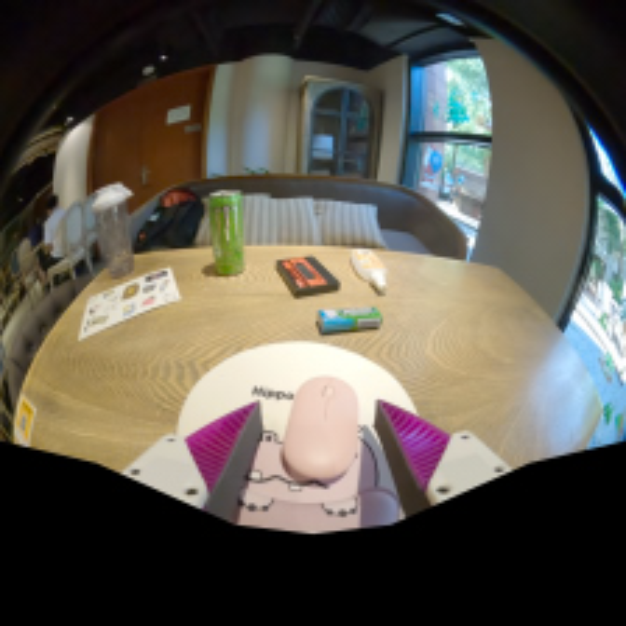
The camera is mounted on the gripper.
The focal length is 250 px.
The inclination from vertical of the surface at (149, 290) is 90°.
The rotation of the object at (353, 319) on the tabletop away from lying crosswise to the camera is 11°.
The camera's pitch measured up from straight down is 54°.
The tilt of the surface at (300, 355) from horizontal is 0°.
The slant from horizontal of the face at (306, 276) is 0°.
